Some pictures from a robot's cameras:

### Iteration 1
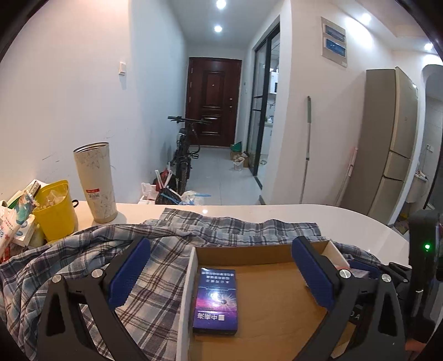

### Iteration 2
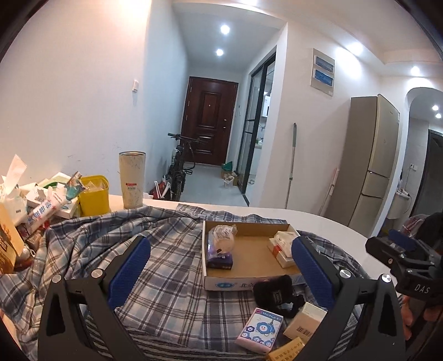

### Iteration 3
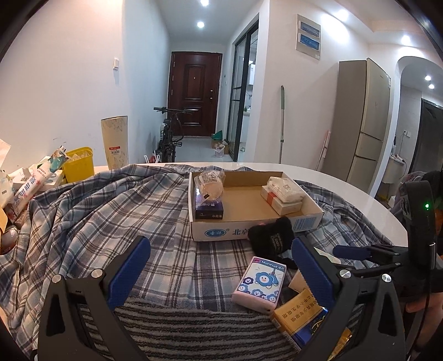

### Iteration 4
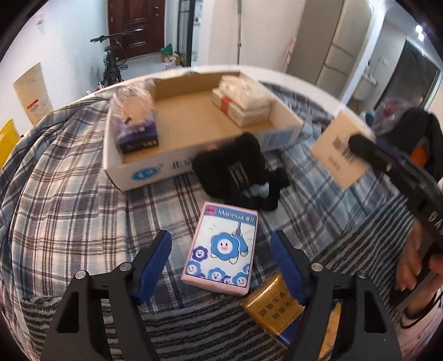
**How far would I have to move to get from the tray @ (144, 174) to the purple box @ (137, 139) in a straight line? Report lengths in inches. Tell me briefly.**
roughly 2.3in

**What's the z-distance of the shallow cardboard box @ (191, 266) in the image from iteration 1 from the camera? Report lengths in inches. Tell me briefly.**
8.1in from the camera.

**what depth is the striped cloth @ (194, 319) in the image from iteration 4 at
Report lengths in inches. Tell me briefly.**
3.6in or so.

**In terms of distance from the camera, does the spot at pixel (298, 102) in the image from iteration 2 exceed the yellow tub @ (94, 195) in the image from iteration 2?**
yes

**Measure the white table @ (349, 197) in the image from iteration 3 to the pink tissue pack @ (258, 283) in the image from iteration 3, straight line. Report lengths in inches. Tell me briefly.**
Approximately 19.2in.

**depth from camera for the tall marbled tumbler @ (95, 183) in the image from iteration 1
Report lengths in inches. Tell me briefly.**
About 10.8in.

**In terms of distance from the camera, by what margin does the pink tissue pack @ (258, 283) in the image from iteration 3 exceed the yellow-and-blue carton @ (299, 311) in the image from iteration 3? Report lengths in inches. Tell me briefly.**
Estimated 1.8in.

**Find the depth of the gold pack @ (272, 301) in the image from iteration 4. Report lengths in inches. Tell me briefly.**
Somewhere near 3.6in.

